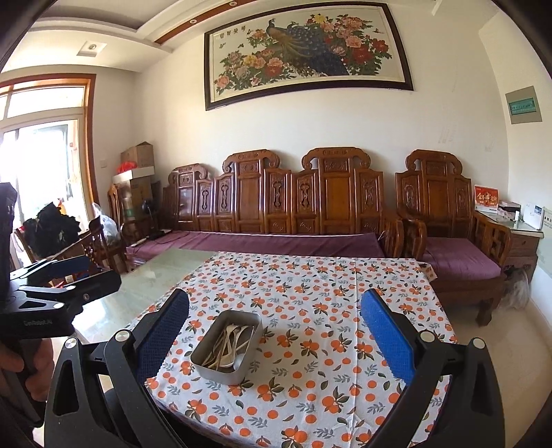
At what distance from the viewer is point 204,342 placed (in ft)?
1.49

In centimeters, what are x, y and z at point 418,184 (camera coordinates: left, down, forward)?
(-106.0, -35.8, 128.4)

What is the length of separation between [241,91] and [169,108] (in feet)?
2.98

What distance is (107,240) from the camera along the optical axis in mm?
1557

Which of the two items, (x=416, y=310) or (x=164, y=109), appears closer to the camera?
(x=416, y=310)

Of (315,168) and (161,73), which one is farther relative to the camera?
(161,73)

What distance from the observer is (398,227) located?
893mm

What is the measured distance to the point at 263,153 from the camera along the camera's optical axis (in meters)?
1.64

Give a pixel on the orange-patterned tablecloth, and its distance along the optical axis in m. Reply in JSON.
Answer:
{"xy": [310, 309], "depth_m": 0.615}

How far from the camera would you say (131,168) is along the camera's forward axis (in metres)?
1.81

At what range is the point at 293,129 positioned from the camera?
5.057ft

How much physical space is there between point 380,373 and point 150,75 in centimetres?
320.5

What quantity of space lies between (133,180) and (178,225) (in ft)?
2.26

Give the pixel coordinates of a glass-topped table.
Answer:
(152,278)

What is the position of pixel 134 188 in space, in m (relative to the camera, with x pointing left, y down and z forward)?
(1.435, -0.449, 1.796)

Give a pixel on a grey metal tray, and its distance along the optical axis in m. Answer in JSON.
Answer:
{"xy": [203, 355], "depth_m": 0.435}

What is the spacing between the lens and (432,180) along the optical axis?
1233mm

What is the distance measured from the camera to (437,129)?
1142 mm

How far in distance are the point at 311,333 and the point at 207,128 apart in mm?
1909
